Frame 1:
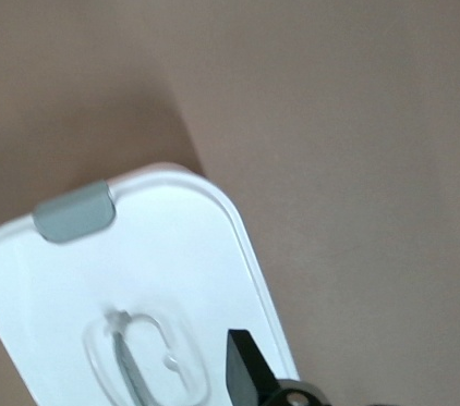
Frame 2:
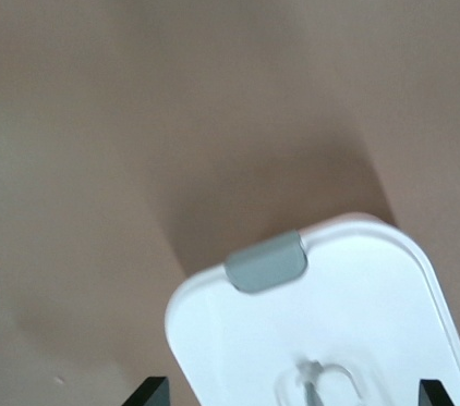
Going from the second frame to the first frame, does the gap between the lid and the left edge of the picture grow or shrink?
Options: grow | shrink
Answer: shrink
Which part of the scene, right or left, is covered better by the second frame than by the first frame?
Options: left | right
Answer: left
